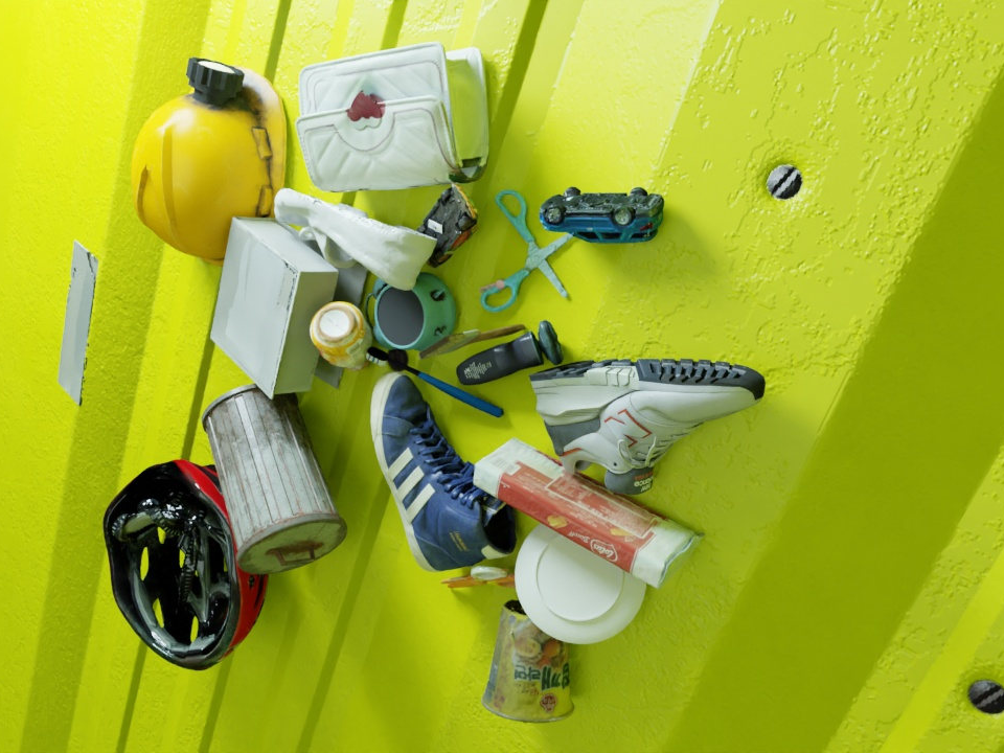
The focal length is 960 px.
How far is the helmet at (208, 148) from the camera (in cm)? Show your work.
Edges: (210, 60), (210, 262)
Physical size across the line of sight ≈ 24.9 cm
Size in the image = 262 − 60 = 202 px
Distance from the camera = focal length × physical size ÷ size in the image = 960 × 24.9 ÷ 202 = 118.3 cm
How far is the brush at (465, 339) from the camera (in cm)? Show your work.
Edges: (418, 355), (524, 325)
Physical size across the line of sight ≈ 11.0 cm
Size in the image = √((524 − 418)² + (355 − 325)²) = 110 px
Distance from the camera = focal length × physical size ÷ size in the image = 960 × 11.0 ÷ 110 = 96.0 cm
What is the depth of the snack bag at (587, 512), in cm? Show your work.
Edges: (485, 455), (676, 560)
Physical size across the line of sight ≈ 21.9 cm
Size in the image = √((676 − 485)² + (560 − 455)²) = 218 px
Distance from the camera = focal length × physical size ÷ size in the image = 960 × 21.9 ÷ 218 = 96.4 cm
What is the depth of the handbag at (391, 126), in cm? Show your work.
Edges: (295, 122), (489, 122)
Physical size across the line of sight ≈ 20.5 cm
Size in the image = 489 − 295 = 194 px
Distance from the camera = focal length × physical size ÷ size in the image = 960 × 20.5 ÷ 194 = 101.4 cm
